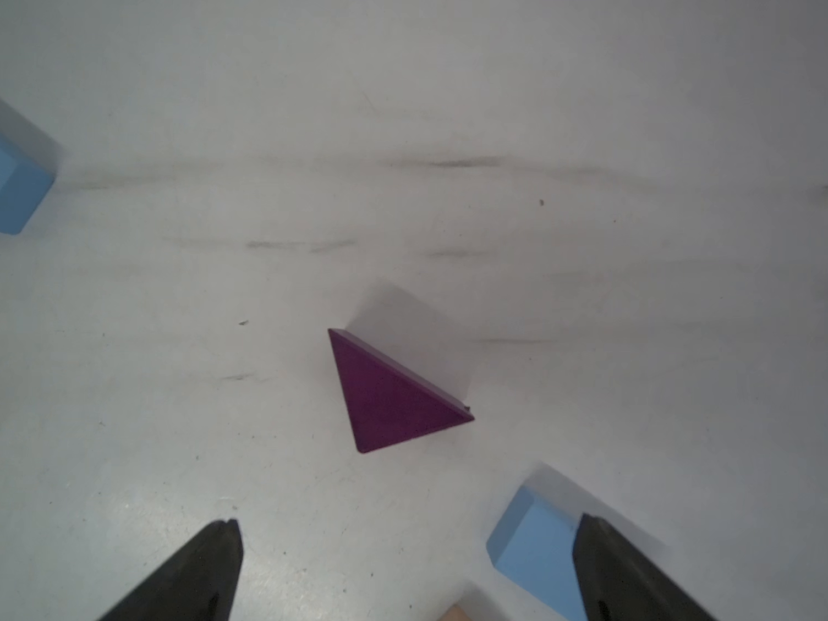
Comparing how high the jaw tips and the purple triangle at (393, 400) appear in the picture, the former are lower.
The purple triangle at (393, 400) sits 5.0 cm from the gripper's fingertips.
